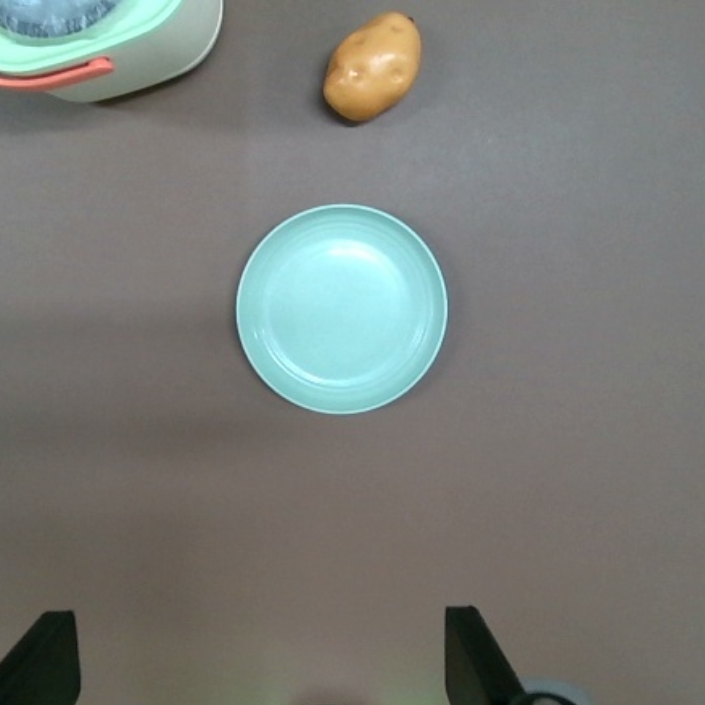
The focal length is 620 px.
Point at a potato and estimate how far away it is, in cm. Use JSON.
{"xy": [372, 68], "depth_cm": 50.8}
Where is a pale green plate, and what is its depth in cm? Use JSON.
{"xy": [343, 308], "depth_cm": 59.6}
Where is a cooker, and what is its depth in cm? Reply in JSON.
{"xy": [131, 39], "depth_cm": 42.7}
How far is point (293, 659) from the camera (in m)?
0.702
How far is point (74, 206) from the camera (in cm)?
59.2
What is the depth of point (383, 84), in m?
0.515
